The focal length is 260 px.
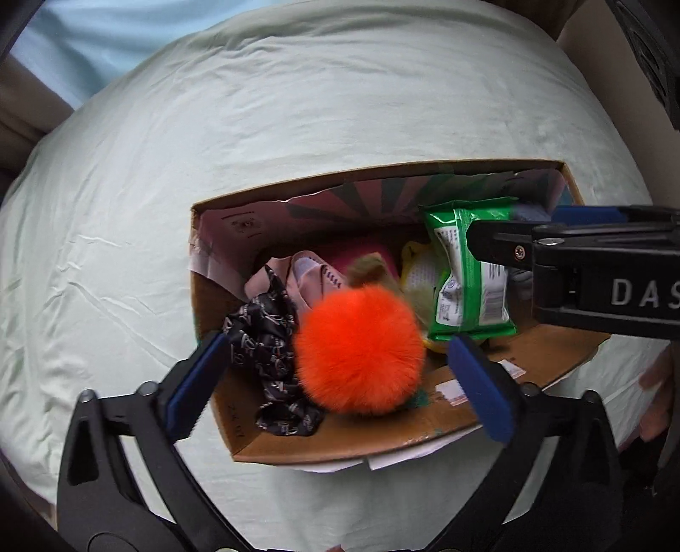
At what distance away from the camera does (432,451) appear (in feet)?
0.401

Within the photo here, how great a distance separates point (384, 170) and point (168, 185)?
10.68 inches

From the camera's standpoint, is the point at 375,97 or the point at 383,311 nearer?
the point at 383,311

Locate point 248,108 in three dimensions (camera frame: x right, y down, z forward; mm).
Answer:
(-121, -203, 290)

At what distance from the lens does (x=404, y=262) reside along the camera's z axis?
0.229 metres

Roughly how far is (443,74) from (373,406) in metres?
0.420

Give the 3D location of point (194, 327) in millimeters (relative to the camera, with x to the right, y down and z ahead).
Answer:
(-87, 40, 136)

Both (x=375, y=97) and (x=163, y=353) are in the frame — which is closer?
(x=163, y=353)

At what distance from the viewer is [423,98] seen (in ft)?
0.935

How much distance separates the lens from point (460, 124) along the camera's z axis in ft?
0.903

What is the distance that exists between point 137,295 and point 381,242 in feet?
0.921

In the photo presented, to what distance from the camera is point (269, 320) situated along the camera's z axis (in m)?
0.160

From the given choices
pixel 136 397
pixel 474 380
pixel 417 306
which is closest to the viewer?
pixel 136 397

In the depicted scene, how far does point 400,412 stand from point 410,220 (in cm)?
16.0

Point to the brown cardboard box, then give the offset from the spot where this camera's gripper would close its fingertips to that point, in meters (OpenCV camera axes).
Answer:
[323,450], offset (-0.009, 0.077, -0.006)

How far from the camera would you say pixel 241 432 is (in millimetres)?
135

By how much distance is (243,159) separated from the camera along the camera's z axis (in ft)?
0.891

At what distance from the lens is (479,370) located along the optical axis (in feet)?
0.273
